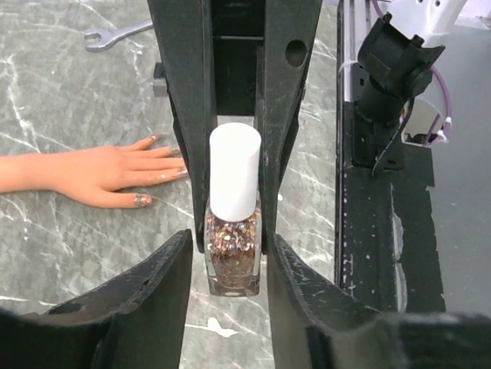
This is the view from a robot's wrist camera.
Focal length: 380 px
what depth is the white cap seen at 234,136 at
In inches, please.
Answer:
4.5 inches
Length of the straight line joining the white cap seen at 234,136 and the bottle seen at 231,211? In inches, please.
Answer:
1.1 inches
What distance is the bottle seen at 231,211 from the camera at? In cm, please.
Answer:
12.8 centimeters
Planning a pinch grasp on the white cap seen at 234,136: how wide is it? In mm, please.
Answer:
15 millimeters
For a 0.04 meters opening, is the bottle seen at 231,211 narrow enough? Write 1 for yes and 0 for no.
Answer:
1
